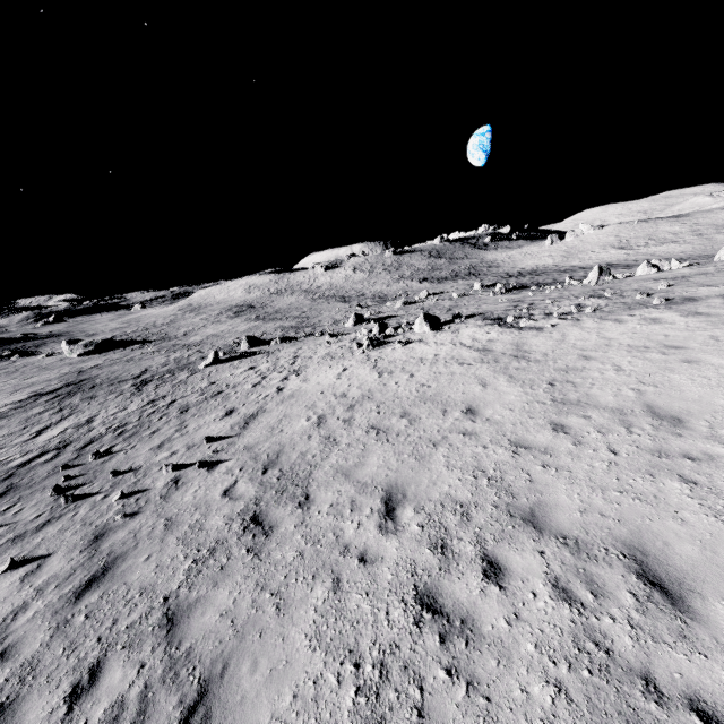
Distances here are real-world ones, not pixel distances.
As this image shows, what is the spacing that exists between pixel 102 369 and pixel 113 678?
1543 inches

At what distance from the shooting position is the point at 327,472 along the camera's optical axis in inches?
348

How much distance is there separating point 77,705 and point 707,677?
7301mm

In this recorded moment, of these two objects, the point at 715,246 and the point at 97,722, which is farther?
the point at 715,246

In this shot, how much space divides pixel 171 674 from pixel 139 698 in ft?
1.25

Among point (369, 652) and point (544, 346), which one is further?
point (544, 346)

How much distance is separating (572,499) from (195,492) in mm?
8546

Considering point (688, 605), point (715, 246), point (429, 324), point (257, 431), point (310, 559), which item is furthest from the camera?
point (715, 246)

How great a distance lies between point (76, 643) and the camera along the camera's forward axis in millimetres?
5637

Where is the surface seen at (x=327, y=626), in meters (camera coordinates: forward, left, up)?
(5.00, 0.48, -3.65)

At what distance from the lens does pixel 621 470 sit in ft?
20.9

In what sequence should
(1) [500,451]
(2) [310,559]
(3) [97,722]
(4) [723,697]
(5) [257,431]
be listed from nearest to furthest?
1. (4) [723,697]
2. (3) [97,722]
3. (2) [310,559]
4. (1) [500,451]
5. (5) [257,431]

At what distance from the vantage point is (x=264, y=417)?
13719 millimetres

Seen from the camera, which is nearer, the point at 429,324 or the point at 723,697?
the point at 723,697

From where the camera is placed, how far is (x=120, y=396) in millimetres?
24281

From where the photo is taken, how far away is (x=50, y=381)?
112 feet

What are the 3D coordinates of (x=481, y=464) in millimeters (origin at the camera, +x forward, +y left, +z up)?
(7566, -2495, -2140)

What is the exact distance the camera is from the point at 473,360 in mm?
13867

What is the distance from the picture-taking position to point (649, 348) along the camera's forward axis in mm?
10391

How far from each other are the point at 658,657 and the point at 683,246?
233 feet

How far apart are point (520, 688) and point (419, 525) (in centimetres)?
270

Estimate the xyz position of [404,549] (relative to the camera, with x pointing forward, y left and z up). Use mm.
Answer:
(5953, -698, -3079)

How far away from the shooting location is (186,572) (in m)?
6.59
